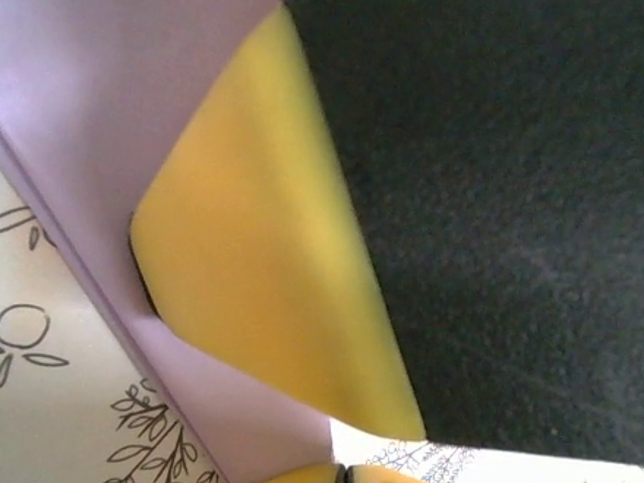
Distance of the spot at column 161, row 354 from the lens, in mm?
Roughly 78 mm.
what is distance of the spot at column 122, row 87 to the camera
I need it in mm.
Roughly 76 mm.
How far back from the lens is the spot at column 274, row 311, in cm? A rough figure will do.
Roughly 5 cm.
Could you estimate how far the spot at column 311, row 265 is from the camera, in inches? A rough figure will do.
Roughly 2 in.
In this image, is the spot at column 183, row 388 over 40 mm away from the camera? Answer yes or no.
Yes.
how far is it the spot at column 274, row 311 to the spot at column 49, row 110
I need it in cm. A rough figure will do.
Roughly 4 cm.
